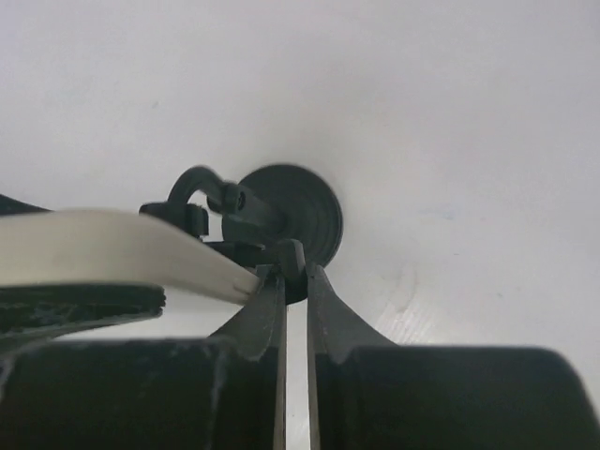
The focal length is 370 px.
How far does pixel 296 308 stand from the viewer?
1.089 feet

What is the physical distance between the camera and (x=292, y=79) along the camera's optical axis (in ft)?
1.21

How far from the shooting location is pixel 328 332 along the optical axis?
81 millimetres

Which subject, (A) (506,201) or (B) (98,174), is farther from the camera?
(B) (98,174)

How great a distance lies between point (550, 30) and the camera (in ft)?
1.13

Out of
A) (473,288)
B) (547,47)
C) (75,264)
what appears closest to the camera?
(75,264)

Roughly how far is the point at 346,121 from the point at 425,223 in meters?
0.12

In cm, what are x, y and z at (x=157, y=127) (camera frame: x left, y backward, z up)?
(15.1, -38.0, 10.8)

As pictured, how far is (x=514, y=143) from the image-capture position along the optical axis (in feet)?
1.09

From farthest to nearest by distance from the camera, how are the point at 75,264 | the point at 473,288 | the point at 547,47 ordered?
the point at 547,47
the point at 473,288
the point at 75,264

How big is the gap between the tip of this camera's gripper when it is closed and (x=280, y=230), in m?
0.18

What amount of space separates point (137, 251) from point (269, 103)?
31.3 cm

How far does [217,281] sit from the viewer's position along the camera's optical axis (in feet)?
0.34

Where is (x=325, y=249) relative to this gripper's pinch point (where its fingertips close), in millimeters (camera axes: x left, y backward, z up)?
(-23, -176, 0)

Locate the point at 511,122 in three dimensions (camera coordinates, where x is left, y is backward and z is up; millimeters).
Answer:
(-195, -336, 100)

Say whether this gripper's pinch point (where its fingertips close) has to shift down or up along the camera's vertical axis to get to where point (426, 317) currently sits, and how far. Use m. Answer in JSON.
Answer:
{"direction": "down", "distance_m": 0.058}

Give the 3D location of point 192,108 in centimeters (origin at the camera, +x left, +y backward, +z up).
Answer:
(11.3, -37.9, 12.7)

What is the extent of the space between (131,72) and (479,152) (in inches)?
14.50

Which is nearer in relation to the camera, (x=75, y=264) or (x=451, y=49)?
(x=75, y=264)

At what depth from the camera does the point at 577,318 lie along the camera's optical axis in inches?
11.88

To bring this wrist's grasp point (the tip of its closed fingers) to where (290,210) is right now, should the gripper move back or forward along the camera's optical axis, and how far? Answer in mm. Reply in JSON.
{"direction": "forward", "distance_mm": 181}

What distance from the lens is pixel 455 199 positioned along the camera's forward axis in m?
0.33

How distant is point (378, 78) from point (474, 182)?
0.449 feet

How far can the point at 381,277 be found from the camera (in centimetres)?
32.7

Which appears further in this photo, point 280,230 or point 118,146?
point 118,146

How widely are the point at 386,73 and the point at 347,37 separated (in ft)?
0.19
